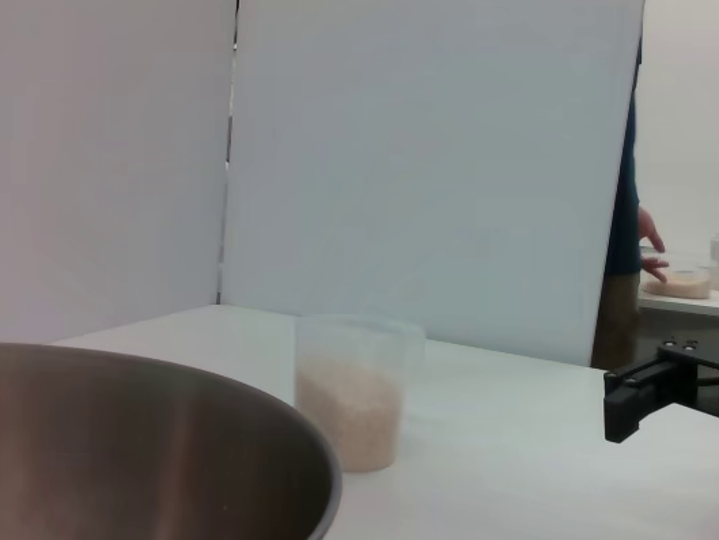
Question: Distance of the rice located at [349, 410] from the lens? Reply in plain English.
Answer: The camera is separated from the rice located at [349, 410] by 44.8cm.

Question: From where this photo was taken, how far away is the spot at pixel [367, 248]? Reply in plain English.
Answer: From the viewpoint of this photo, the spot at pixel [367, 248] is 82.9cm away.

Question: Is the spot at pixel [75, 257] nearer to the camera than the spot at pixel [435, 286], or the other way round? Reply in plain English.
Answer: Comparing the spot at pixel [435, 286] with the spot at pixel [75, 257], the nearer to the camera is the spot at pixel [75, 257].

